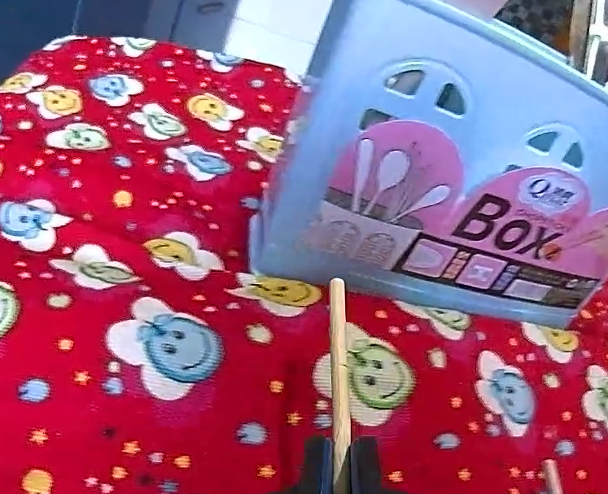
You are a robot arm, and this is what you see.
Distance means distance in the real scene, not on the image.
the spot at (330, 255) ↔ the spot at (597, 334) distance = 7.8 inches
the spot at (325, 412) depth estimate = 6.8 inches
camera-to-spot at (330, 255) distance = 8.5 inches
